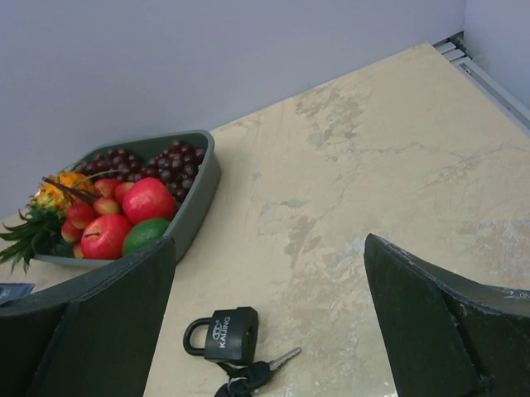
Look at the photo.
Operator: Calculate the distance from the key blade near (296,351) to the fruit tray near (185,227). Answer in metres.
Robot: ~0.22 m
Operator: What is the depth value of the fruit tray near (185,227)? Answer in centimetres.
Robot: ~44 cm
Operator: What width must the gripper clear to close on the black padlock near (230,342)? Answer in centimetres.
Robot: ~5 cm
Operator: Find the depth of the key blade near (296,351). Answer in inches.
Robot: ~13 in
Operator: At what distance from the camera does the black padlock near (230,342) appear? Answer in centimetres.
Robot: ~33 cm
